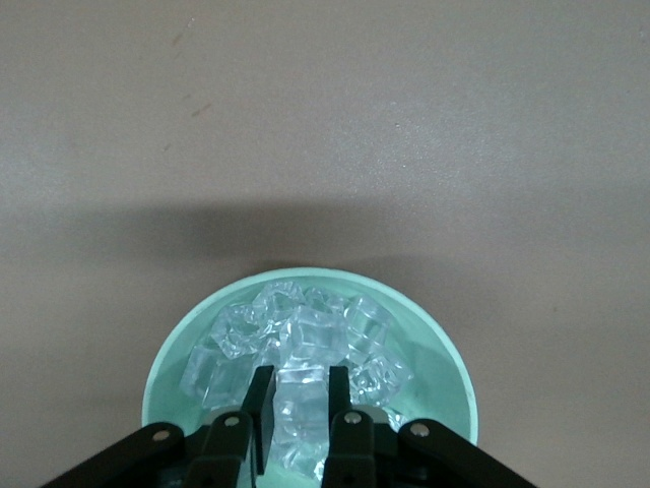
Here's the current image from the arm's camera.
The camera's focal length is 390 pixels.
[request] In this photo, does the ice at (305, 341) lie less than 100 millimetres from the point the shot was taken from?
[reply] no
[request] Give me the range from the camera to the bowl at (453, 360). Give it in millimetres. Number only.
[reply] 164
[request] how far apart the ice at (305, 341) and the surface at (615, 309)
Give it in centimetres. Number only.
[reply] 16.1
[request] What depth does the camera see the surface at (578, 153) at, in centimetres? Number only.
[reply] 19.1
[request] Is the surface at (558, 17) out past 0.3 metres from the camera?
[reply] no
